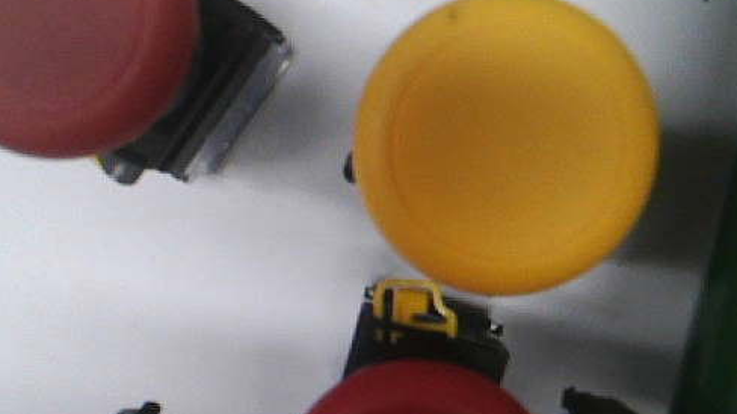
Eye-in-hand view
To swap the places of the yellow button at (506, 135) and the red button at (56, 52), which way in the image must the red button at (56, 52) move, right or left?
Right.
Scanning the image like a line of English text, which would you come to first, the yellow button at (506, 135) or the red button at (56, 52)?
The red button.
